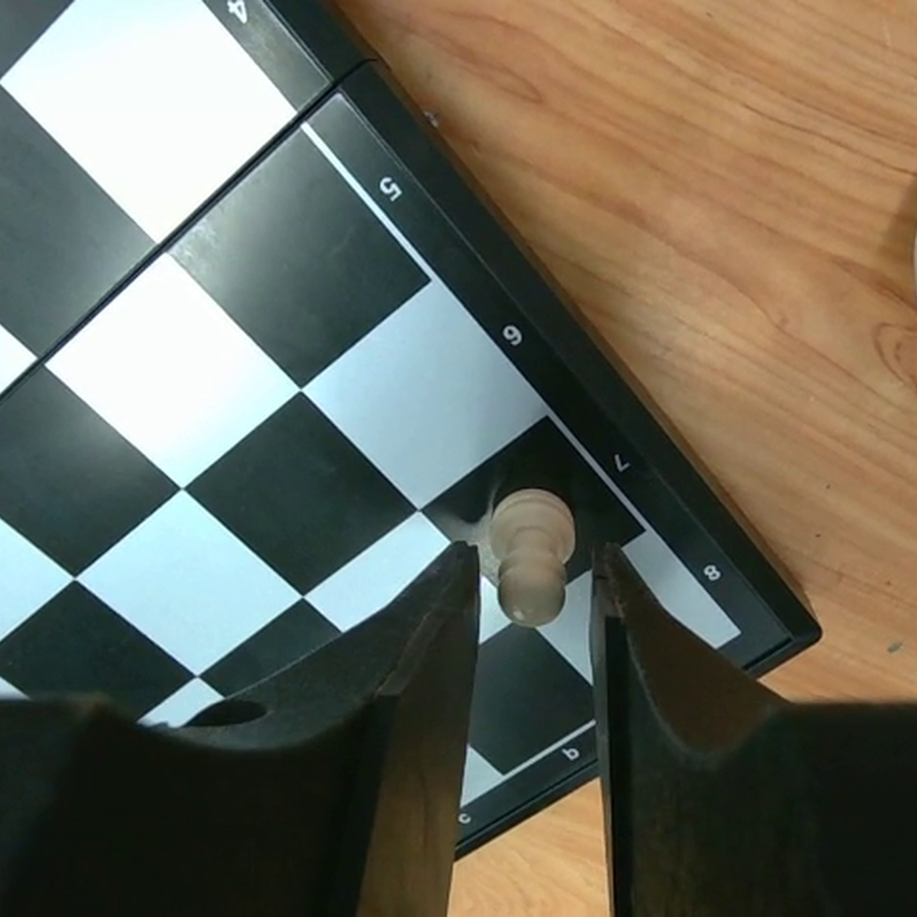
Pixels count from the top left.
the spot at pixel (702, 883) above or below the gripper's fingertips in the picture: below
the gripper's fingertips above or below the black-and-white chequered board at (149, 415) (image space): below
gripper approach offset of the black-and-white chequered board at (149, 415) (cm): 1.9
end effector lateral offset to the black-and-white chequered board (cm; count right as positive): -7.0
